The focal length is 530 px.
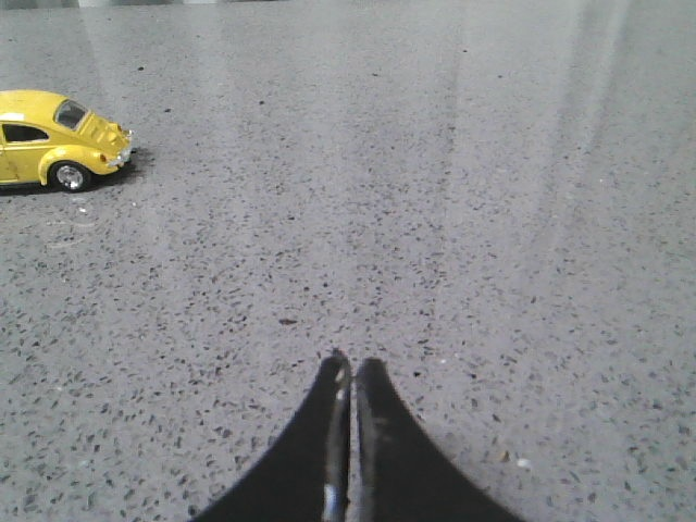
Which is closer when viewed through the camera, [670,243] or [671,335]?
[671,335]

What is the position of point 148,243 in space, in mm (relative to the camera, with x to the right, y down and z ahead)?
(-88, -3, 231)

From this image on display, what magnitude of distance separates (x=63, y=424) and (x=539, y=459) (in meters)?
0.137

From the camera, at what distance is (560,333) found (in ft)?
0.603

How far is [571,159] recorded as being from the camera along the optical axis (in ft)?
0.932

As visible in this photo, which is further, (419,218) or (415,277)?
(419,218)

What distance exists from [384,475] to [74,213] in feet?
0.747

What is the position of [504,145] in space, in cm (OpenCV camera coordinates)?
(8.5, -5.8, 29.8)

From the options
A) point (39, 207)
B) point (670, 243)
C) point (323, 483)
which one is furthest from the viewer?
point (39, 207)

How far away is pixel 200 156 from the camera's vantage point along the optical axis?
294mm

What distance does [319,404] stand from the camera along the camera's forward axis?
3.58 inches

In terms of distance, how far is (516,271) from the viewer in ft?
0.691

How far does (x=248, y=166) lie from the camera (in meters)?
0.284

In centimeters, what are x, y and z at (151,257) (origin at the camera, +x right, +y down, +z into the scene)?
(-8.4, 0.3, 22.3)

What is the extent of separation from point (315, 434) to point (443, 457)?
1.9 centimetres

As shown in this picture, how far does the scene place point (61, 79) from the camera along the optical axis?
1.299ft

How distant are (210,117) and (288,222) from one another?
13.3cm

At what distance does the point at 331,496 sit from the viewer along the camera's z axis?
66 millimetres

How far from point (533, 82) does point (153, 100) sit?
261 mm

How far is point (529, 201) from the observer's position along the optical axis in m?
0.251

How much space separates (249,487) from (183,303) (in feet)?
0.461

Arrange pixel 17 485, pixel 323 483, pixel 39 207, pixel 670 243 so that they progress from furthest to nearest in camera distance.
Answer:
pixel 39 207, pixel 670 243, pixel 17 485, pixel 323 483

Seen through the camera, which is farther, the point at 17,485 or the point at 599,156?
the point at 599,156
